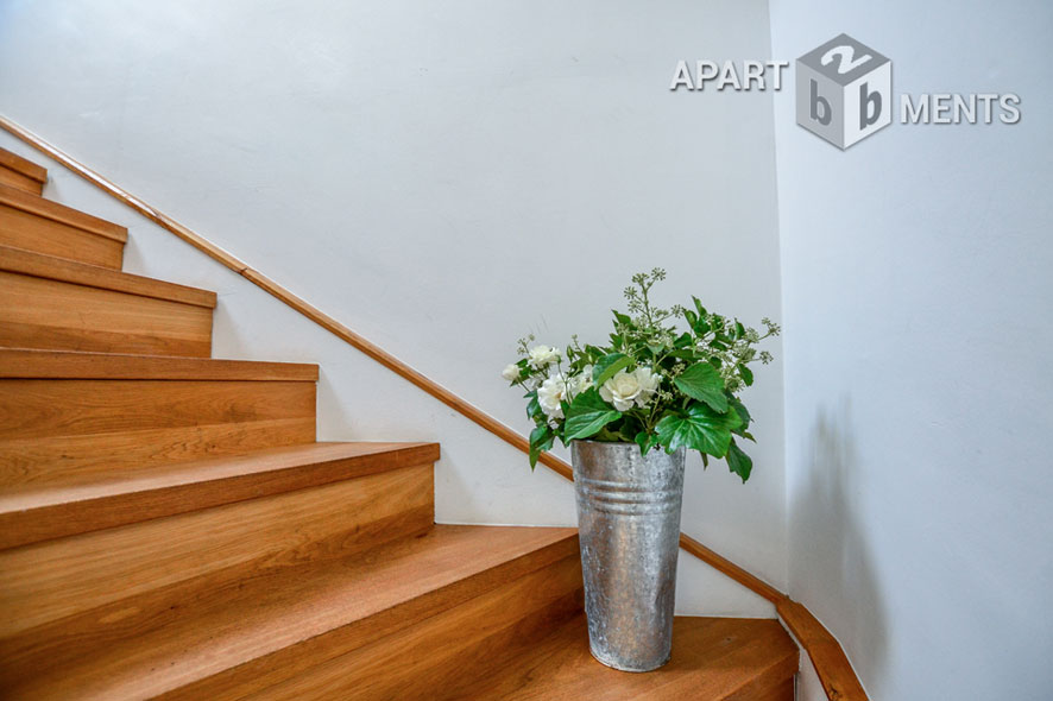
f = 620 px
Before I do anything, I need to know how wide the metal bucket vase at [628, 548] is.
1: 1147 mm
2: 319 mm
3: 605 mm
4: 168 mm
4
how far away is the green leaf at [698, 430] from the camera in this shot
1: 592 mm
2: 358 mm
3: 980 mm
3
From end to end, how long is the metal bucket vase at [628, 548]?
1: 280 mm
2: 400 mm
3: 196 mm
2
How far does the green leaf at [698, 430] extend at its longest?
1: 31 mm
2: 65 mm
3: 134 mm
3
